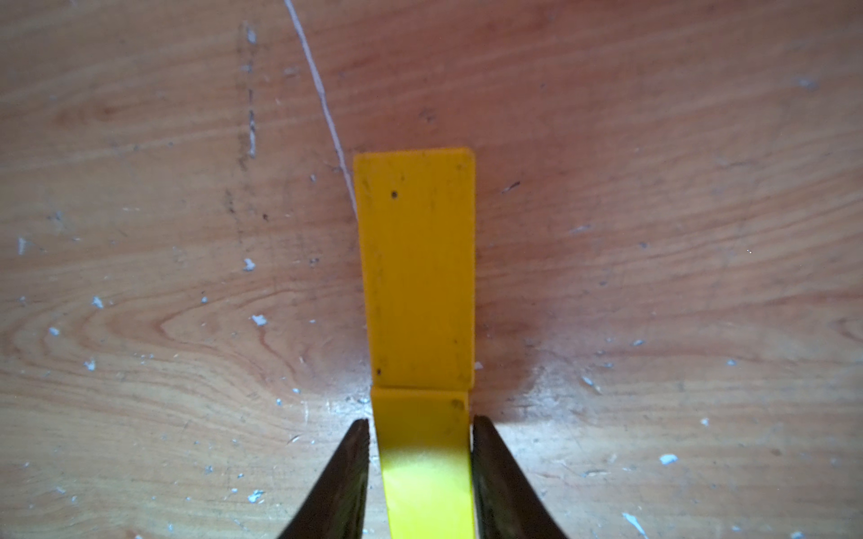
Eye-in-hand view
[request] Could you estimate how far the yellow block @ x=415, y=425 is from the fingertips of the gripper? (Unit: meters)
[reply] The yellow block @ x=415, y=425 is located 0.016 m from the end effector's fingertips.
